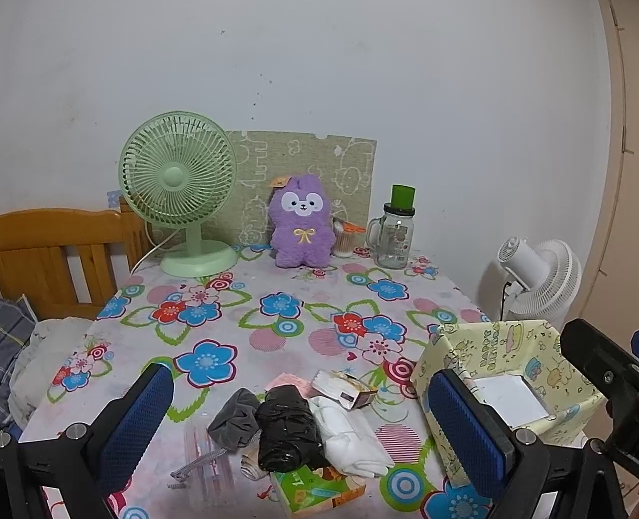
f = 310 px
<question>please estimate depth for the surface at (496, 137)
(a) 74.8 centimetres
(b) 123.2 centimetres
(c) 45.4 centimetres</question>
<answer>(a) 74.8 centimetres</answer>
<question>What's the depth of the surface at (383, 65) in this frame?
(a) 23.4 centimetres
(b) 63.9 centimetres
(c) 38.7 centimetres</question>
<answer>(b) 63.9 centimetres</answer>
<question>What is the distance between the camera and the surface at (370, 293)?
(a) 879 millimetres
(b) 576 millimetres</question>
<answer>(b) 576 millimetres</answer>
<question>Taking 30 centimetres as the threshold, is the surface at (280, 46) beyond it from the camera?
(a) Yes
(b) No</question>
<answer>(a) Yes</answer>
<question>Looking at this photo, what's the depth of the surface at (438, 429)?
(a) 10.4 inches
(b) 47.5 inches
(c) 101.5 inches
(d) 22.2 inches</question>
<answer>(a) 10.4 inches</answer>
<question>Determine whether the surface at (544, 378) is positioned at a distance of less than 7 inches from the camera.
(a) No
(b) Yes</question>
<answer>(a) No</answer>
